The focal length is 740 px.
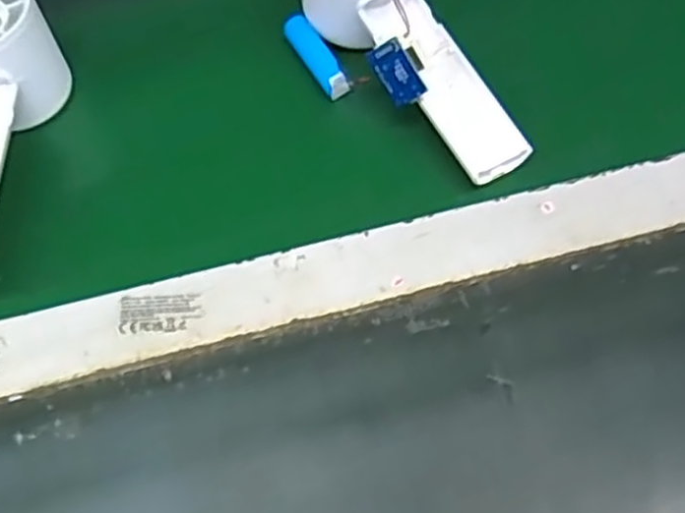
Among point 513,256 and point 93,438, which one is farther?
point 513,256

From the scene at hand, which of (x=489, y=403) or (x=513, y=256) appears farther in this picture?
(x=513, y=256)

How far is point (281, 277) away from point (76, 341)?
9.4cm

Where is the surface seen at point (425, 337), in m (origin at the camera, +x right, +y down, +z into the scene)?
(0.036, 0.036, 0.317)

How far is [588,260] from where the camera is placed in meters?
0.332

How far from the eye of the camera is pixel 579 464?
28.7cm

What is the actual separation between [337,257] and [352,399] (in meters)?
0.071

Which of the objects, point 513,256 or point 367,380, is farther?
point 513,256

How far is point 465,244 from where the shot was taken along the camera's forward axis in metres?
0.340

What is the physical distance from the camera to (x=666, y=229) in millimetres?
337

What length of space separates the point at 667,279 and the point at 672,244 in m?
0.018

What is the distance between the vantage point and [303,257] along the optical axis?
343 mm

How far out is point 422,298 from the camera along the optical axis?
0.328 m

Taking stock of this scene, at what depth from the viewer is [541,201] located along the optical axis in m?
0.349

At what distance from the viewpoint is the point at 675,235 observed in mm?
335

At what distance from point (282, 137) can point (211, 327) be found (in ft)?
3.557

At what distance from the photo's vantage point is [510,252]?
0.337m

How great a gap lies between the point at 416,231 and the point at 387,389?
8.0 centimetres

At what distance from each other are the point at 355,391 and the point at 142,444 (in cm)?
9.1

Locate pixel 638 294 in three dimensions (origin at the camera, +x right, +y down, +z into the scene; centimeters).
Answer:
(13.1, 1.8, 32.3)

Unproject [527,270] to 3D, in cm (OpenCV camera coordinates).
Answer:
(8.3, 0.8, 33.1)
